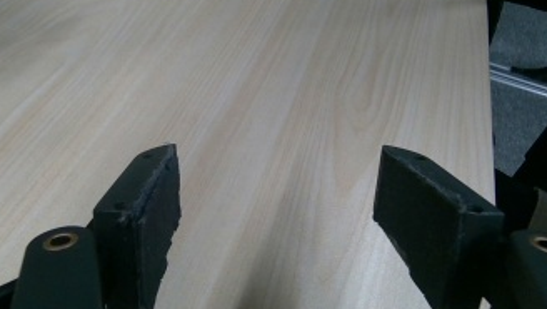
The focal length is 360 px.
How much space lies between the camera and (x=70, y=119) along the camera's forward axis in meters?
0.17

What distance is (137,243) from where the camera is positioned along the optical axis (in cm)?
6.8

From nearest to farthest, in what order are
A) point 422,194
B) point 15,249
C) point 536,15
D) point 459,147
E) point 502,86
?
point 422,194 → point 15,249 → point 459,147 → point 502,86 → point 536,15

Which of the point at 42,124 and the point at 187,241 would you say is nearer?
the point at 187,241

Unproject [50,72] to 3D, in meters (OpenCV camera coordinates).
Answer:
(-0.119, -0.044, 0.183)

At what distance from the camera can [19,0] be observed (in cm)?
21.2

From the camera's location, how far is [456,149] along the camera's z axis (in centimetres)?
19.0

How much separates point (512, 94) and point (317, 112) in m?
1.23

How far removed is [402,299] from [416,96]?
0.11 m

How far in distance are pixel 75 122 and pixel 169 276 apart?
0.09 m

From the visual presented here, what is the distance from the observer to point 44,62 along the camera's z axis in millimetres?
187

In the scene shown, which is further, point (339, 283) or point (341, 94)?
point (341, 94)

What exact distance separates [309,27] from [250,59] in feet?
0.16

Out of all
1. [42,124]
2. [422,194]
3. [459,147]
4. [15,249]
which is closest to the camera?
[422,194]

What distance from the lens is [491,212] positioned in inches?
2.82

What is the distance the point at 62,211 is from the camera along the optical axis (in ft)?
0.47

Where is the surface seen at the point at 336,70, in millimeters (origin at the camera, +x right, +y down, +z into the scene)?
(36, -48, 212)

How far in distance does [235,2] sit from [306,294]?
0.19 metres

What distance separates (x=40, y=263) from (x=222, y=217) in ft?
0.31

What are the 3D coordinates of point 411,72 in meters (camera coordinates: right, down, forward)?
(0.081, -0.049, 0.220)

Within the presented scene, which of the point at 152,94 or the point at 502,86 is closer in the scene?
the point at 152,94

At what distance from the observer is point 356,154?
0.18m

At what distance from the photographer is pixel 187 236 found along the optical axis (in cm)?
14.5
